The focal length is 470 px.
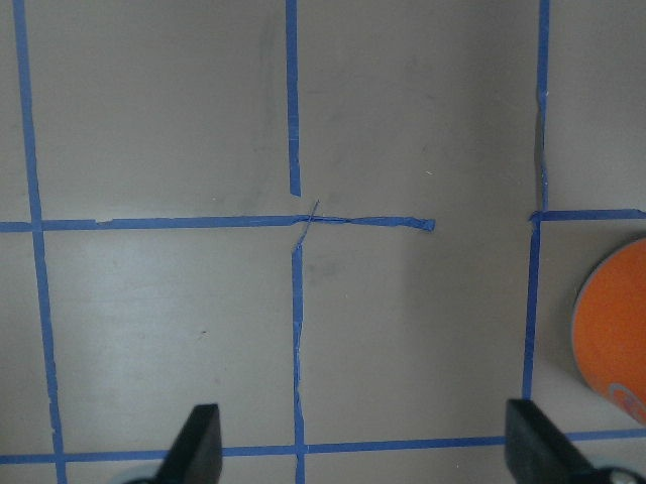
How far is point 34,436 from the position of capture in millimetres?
474

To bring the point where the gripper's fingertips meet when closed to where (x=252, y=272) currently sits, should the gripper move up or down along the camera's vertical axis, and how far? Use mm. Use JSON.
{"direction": "up", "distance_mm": 27}

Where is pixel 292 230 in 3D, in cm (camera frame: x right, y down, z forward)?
(-3.6, -0.8, 45.4)

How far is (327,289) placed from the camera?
46.5cm

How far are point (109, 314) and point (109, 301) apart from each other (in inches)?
0.48

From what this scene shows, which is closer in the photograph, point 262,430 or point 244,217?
point 244,217

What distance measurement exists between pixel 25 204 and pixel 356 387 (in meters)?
0.37

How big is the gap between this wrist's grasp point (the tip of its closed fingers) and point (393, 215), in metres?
0.31

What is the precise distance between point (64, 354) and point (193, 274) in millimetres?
153

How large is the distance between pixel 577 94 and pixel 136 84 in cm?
41.6

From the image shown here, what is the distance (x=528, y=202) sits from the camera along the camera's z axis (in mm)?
461

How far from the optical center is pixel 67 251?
446mm

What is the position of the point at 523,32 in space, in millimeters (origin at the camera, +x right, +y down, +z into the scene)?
(182, -194, 437)

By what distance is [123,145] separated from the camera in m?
0.43

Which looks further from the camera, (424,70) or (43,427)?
(43,427)

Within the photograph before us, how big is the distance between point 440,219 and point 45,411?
0.44 m

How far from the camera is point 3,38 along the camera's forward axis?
0.41 metres

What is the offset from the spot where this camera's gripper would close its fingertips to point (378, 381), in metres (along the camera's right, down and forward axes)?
(0.040, 0.088, 0.323)

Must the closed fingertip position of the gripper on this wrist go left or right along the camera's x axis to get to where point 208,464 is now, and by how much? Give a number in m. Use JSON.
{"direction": "left", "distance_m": 0.044}

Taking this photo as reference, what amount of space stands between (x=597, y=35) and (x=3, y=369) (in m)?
0.66

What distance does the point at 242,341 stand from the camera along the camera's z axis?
18.46 inches

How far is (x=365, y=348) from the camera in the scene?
476 millimetres

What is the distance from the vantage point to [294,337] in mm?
471

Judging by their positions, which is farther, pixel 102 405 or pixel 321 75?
pixel 102 405

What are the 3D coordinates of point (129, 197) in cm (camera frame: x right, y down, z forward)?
(-18.9, -4.0, 44.2)
